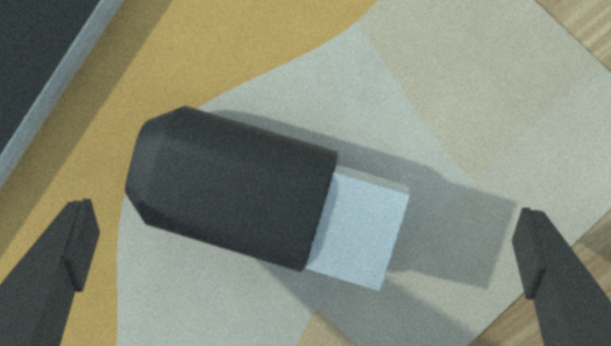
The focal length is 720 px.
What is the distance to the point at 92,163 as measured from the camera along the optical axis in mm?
166

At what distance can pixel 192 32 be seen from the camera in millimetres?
158

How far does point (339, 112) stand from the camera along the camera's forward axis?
158mm

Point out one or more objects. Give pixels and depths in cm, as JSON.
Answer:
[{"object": "plug", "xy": [264, 196], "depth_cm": 14.4}]

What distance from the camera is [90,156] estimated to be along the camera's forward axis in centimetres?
16.6

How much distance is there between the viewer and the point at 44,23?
15.2 cm

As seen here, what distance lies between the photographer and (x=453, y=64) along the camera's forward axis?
6.03 inches

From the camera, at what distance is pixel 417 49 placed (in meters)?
0.153

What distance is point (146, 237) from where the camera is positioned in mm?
168
